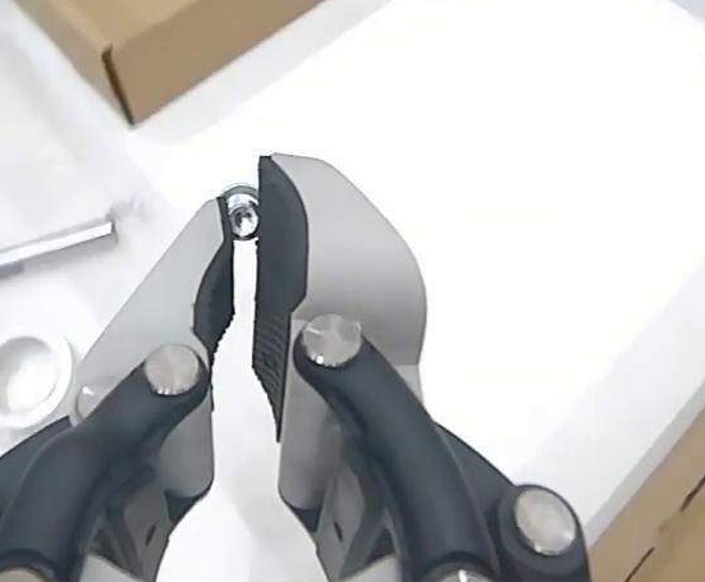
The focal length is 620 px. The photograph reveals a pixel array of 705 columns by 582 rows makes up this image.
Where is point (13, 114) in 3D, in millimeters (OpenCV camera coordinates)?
(-211, -101, 341)

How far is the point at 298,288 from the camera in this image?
0.10m

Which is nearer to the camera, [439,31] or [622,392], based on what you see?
[622,392]

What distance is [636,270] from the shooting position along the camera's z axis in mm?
337

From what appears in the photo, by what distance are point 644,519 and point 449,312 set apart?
0.11 meters

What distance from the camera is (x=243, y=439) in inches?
11.34

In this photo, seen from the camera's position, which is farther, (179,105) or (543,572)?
(179,105)

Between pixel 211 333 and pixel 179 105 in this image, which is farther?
pixel 179 105

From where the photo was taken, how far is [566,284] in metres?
0.33

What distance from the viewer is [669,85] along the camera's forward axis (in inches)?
15.05

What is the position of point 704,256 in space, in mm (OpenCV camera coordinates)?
(177, -16, 343)

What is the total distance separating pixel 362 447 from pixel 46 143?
0.33 m

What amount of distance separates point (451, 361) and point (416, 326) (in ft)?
0.70

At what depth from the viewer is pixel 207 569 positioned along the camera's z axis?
0.885ft

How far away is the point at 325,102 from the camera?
0.36 metres

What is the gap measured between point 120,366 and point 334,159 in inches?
10.67

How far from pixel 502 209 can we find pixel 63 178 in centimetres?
24.4

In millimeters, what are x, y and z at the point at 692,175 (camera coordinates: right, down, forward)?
(185, -61, 361)

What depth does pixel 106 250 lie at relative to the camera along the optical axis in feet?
1.03

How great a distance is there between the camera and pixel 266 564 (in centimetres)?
27.2

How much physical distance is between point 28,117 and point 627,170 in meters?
0.35

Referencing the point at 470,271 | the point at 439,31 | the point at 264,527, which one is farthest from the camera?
the point at 439,31

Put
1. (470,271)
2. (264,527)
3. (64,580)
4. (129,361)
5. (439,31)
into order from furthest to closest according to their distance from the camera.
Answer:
1. (439,31)
2. (470,271)
3. (264,527)
4. (129,361)
5. (64,580)
